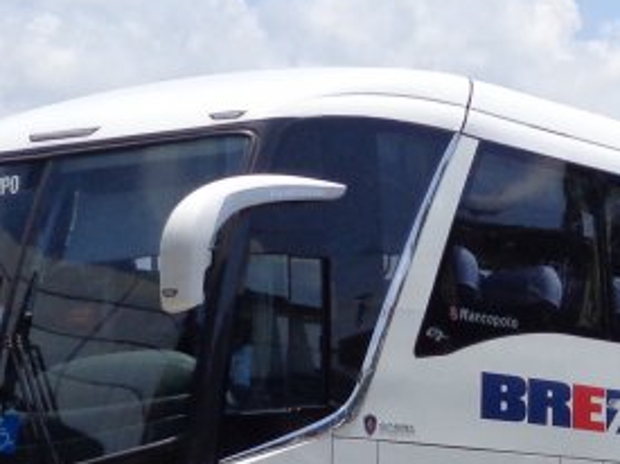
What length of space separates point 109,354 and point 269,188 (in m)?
1.21

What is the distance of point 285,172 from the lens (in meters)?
14.1

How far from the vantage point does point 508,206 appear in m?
15.6

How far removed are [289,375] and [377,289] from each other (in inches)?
31.5

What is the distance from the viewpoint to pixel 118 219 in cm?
1419

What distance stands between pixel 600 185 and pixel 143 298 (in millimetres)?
3983

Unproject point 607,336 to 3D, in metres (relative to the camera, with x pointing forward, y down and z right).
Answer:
(16.38, 0.66, 1.86)

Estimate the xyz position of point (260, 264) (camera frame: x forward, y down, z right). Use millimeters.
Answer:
(13914, 173, -262)

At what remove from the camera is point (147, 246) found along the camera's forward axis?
1394 centimetres

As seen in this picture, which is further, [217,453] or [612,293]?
[612,293]

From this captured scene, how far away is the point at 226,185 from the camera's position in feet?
43.4

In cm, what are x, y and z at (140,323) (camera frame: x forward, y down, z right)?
(1371, 47, -88)

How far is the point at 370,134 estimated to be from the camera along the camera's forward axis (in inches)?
574

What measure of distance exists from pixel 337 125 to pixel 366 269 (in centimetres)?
81

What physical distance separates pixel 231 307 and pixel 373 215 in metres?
1.18

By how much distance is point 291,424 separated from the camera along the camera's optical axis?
13965 mm

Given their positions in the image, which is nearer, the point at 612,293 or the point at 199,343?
the point at 199,343

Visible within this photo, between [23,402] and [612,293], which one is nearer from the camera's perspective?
[23,402]

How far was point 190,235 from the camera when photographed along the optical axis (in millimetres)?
12635

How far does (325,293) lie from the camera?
1419 centimetres

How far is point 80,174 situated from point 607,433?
13.1 feet
